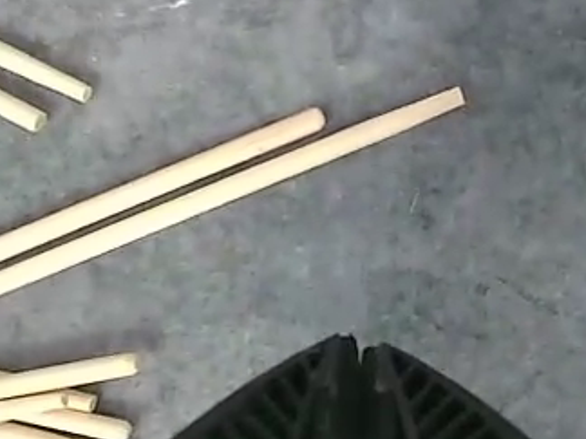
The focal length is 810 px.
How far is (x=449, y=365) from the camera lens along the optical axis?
0.200 metres

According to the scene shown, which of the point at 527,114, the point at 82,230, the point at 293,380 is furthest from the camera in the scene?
the point at 82,230

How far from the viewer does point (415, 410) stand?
0.366 ft

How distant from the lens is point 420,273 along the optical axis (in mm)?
201

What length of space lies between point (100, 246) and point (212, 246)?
27 mm

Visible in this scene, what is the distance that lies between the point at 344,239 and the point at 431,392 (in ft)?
0.299

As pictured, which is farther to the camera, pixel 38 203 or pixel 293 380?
pixel 38 203

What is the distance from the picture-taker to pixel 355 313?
0.670 feet

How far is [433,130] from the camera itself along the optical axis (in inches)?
7.84

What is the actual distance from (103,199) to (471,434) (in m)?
0.132

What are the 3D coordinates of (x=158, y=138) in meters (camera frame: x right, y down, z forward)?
(-0.033, -0.020, 0.213)

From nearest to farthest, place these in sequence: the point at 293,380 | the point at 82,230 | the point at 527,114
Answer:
the point at 293,380, the point at 527,114, the point at 82,230

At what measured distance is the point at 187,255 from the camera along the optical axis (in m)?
0.212

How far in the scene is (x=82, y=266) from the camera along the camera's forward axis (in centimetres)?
21.8

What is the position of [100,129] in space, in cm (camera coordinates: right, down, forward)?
(-4.7, -2.3, 21.6)

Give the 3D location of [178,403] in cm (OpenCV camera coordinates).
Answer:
(-2.9, 4.7, 21.4)

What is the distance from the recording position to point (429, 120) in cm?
19.9

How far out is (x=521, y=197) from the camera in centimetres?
19.5

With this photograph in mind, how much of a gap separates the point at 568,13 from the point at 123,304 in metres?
0.133

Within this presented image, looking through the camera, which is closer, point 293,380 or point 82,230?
point 293,380

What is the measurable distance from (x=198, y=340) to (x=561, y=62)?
114 millimetres

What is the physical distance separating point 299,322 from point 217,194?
0.124ft

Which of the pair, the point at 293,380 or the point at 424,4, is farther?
the point at 424,4
